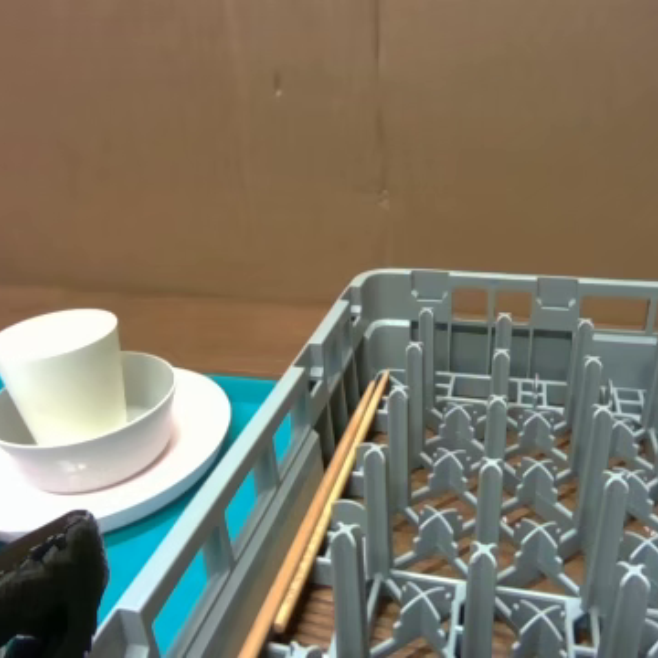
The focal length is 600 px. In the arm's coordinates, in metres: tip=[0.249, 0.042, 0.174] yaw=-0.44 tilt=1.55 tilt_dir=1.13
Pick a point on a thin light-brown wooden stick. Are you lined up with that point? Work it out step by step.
Thin light-brown wooden stick: at (317, 518)
Where the gripper would land if lowered vertically: below the image
Offset right in the image: about -0.041 m
Offset up in the image: about 0.174 m
Image right, in the arm's axes = (cos(yaw), sin(yaw)) = (cos(-0.44), sin(-0.44)) = (0.905, -0.426)
Image up, in the arm's axes = (-sin(yaw), cos(yaw)) = (0.426, 0.905)
Move = offset right * image right + offset up * image up = -0.041 * (0.905, -0.426) + 0.174 * (0.426, 0.905) = (0.037, 0.175) m
Target = tip + move = (0.249, 0.042) + (0.037, 0.175) = (0.286, 0.217) m
Length of the move = sqrt(0.037^2 + 0.175^2) = 0.179 m
Lined up (within 0.02 m)? 0.179 >= 0.02, so no
